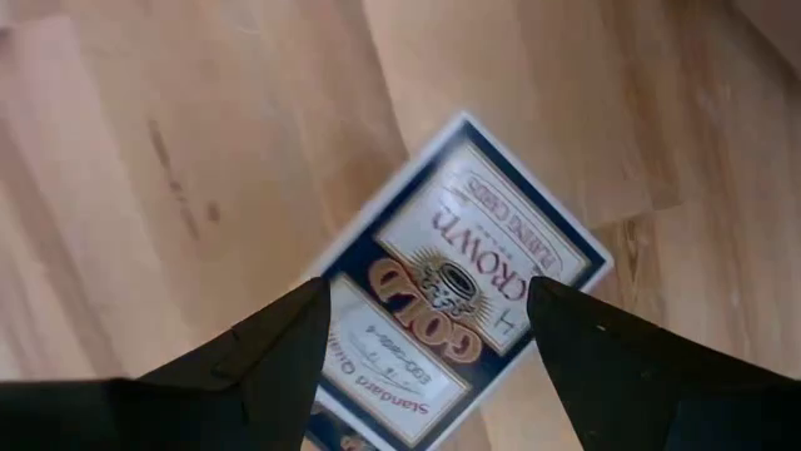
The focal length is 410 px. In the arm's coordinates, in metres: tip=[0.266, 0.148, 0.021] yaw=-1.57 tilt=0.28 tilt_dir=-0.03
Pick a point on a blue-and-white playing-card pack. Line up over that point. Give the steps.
Blue-and-white playing-card pack: pixel (463, 288)
Spot straight below the gripper: (428, 274)
Error right in the picture ≈ 0.013 m
Error up in the picture ≈ -0.005 m
Picture right, in the arm's axes = (cos(yaw), sin(yaw)) = (cos(-1.57), sin(-1.57)) = (0.001, -1.000)
Picture up, in the arm's axes = (-sin(yaw), cos(yaw)) = (1.000, 0.001)
Move = error right × picture right + error up × picture up = 0.013 × (0.001, -1.000) + (-0.005) × (1.000, 0.001) = (-0.005, -0.013) m
New position = tip + move = (0.266, 0.148) + (-0.005, -0.013) = (0.261, 0.135) m
Length of the move = √((-0.005)² + (-0.013)²) = 0.014 m
Lined up before moving (within 0.02 m)? 0.014 < 0.02, so yes
